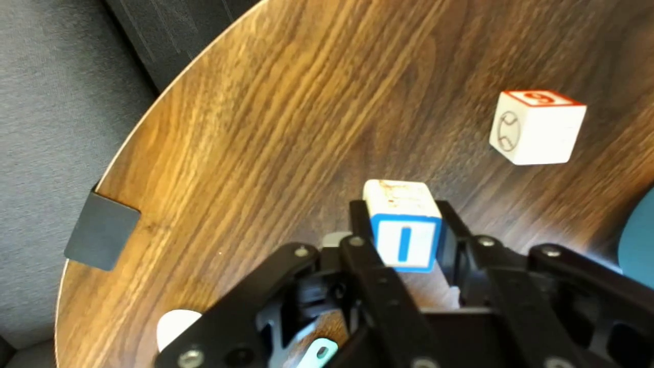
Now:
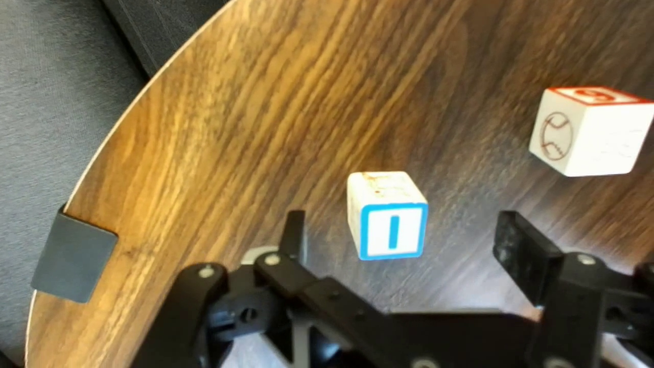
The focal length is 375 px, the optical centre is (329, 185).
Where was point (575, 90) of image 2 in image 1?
[525, 93]
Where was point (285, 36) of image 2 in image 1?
[285, 46]
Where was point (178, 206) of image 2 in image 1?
[192, 187]
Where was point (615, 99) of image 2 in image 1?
[554, 101]
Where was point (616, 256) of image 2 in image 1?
[567, 235]
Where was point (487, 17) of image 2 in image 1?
[451, 32]
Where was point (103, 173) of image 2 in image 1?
[130, 158]
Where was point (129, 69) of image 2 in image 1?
[125, 58]
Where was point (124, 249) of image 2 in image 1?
[146, 224]
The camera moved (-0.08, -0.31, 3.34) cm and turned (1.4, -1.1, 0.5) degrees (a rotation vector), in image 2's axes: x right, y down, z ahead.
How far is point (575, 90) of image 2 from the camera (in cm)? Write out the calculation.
Same point in image 1: (525, 93)
Lens distortion: small
With the camera's turn undone = (525, 93) rotated by (-1.4, 1.1, -0.5) degrees = (532, 100)
Disparity in x = 532 - 575 = -43 px
Pixels from centre = 532 - 329 = 203 px
Depth = (focal length * move right - pixels from centre * move ahead) / disparity = (375 * (-0.08) - 203 * 3.34) / (-43) = (-30 - 678.02) / (-43) = -708.02 / (-43) = 16.5 cm
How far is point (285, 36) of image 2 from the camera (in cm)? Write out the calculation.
Same point in image 1: (285, 46)
Lens distortion: small
With the camera's turn undone = (285, 46) rotated by (-1.4, 1.1, -0.5) degrees = (291, 57)
Disparity in y = 57 - 36 = 21 px
Pixels from centre = 57 - 185 = -128 px
Depth = (focal length * move down - pixels from centre * move ahead) / disparity = (375 * (-0.31) - (-128) * 3.34) / 21 = (-116.25 - (-427.52)) / 21 = 311.27 / 21 = 14.8 cm
